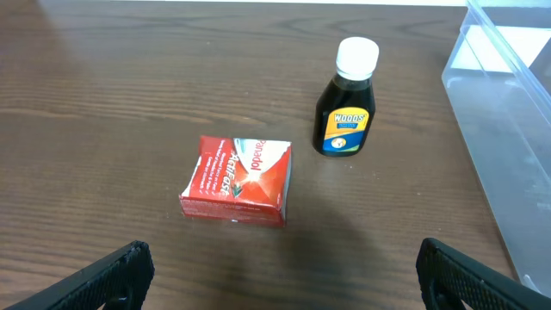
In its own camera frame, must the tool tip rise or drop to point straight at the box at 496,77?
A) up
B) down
A
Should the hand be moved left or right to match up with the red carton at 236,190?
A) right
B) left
B
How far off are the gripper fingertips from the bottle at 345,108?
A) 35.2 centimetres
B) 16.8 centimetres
B
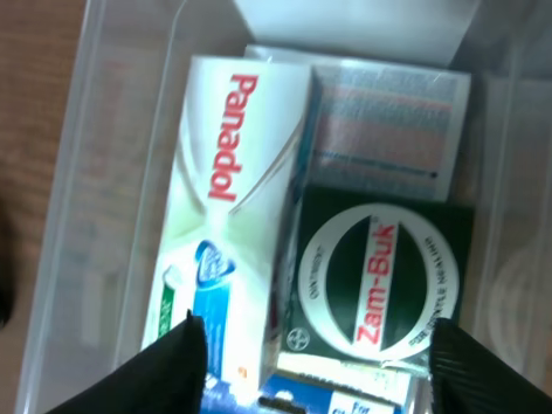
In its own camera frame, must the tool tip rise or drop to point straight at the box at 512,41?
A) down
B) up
B
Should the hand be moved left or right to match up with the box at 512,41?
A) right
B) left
A
